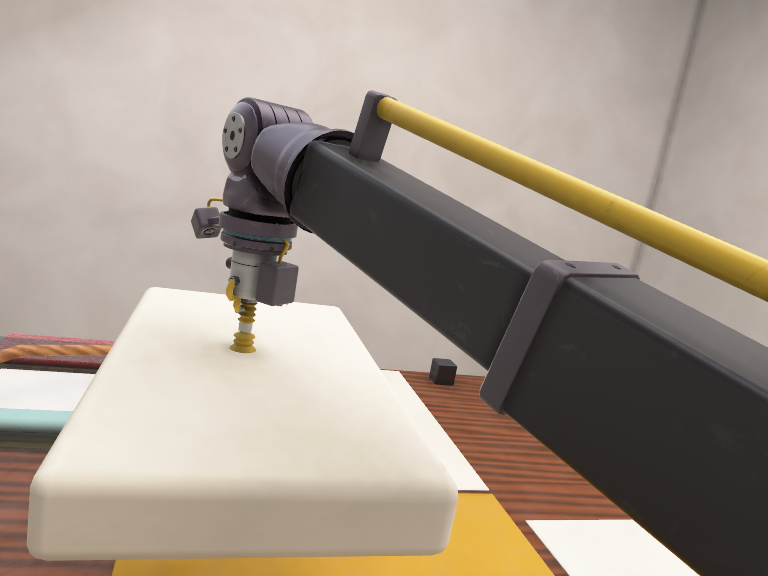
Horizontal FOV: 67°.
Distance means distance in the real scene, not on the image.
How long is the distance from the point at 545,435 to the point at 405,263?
0.424 feet

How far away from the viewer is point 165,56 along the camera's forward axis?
2.342 metres

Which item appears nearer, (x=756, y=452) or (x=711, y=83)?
(x=756, y=452)

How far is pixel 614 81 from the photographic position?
2859mm

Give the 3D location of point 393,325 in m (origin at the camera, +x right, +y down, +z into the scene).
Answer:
(0.047, 0.184, 2.857)

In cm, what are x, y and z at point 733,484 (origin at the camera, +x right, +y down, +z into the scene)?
(12.6, 7.1, 21.0)

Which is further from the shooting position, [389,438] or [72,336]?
[72,336]

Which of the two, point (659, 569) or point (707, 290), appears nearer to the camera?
point (659, 569)

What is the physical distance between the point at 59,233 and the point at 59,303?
29.8cm

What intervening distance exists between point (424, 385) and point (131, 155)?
5.504ft

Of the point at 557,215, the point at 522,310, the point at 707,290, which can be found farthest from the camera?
the point at 557,215

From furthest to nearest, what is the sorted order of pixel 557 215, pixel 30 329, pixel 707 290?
pixel 557 215 > pixel 707 290 > pixel 30 329

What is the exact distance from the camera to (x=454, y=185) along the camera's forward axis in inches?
109.16

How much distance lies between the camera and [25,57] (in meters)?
2.223

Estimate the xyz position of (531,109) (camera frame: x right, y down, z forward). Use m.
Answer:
(0.706, -0.855, 2.783)

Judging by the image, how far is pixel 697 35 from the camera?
9.451 ft

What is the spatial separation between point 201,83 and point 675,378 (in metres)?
2.498

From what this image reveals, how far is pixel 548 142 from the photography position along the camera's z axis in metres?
2.844

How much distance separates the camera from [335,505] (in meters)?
0.348

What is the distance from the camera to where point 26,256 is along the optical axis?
93.68 inches

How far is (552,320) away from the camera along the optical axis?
264 mm

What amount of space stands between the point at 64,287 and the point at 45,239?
210 mm

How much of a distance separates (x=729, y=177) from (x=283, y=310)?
2.581 metres
